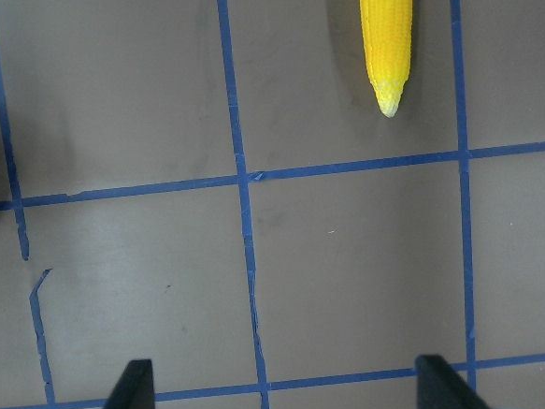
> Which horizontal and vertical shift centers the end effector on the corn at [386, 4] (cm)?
Right: 11.1 centimeters, up: 22.2 centimeters
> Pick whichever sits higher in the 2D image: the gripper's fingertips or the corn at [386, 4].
The corn at [386, 4]
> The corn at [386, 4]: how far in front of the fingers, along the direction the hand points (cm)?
26.4 centimeters
